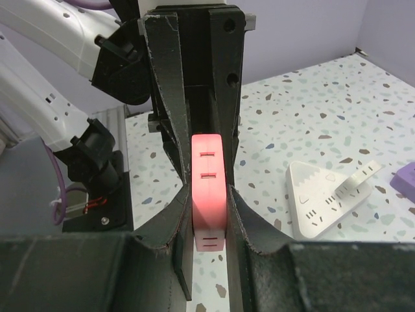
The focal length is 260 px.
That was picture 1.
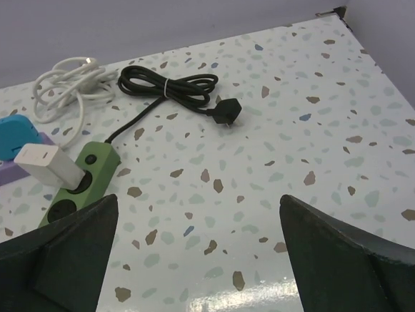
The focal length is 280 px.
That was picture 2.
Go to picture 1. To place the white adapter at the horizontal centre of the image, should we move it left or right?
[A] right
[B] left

B

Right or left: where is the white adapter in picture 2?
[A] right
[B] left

B

